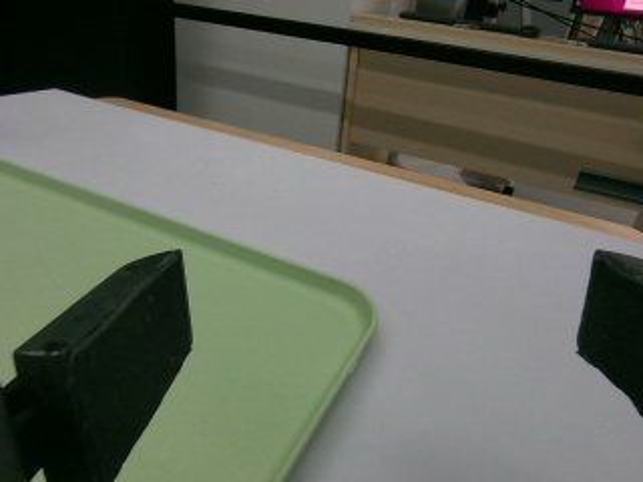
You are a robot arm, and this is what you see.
Question: Estimate how far from the lens the spot at pixel (137, 63) is.
Answer: About 1.399 m.

Question: From the camera's viewpoint, is the spot at pixel (15, 139) closer in than the spot at pixel (203, 77)?
Answer: Yes.

Question: I'm trying to figure out if the spot at pixel (117, 229) or the spot at pixel (3, 49) is closer to the camera. Which?
Answer: The spot at pixel (117, 229).

Question: In terms of depth, which comes first from the camera: the spot at pixel (475, 87) or the spot at pixel (455, 302)?
Answer: The spot at pixel (455, 302).

Question: Kindly provide the distance between the spot at pixel (137, 63) and the spot at pixel (455, 302).
Answer: About 1.432 m.

Question: If you stretched a string from the spot at pixel (475, 87) straight to the spot at pixel (203, 77), how long would it be?
Answer: About 1.027 m.

